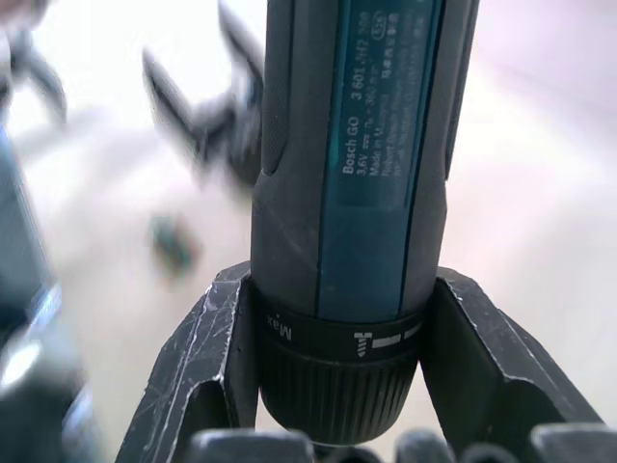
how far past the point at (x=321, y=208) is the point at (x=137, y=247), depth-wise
That's about 241 millimeters.

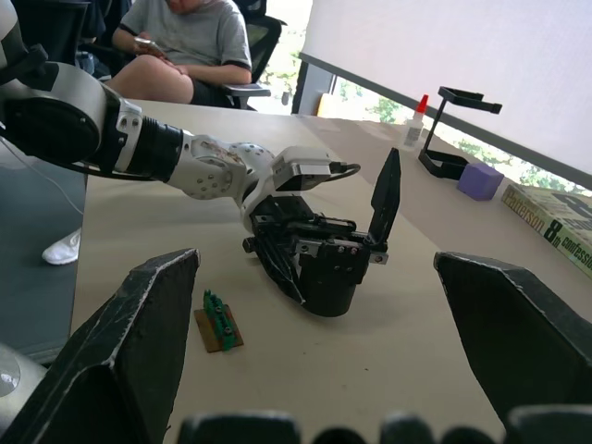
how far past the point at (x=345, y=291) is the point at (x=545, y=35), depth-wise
That's about 558 millimeters.

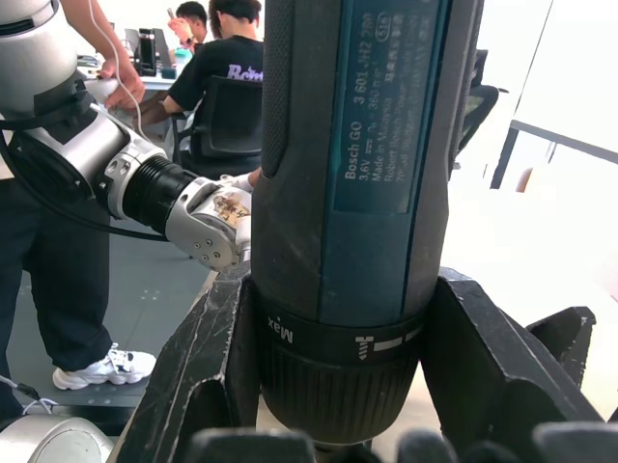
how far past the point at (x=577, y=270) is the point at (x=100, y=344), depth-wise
That's about 555 millimeters.

